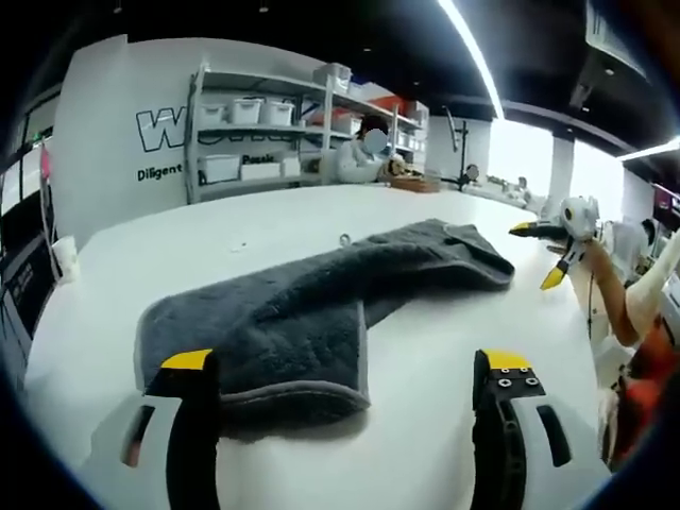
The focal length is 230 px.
farther from camera: the point at x=389, y=415 or the point at x=475, y=347?
the point at x=475, y=347

How much distance separates the camera from the point at x=336, y=440, in meters? Roughly is fine.
0.11m

please estimate depth for the point at x=340, y=133
(Unit: meters) Roughly is fine.
2.61m

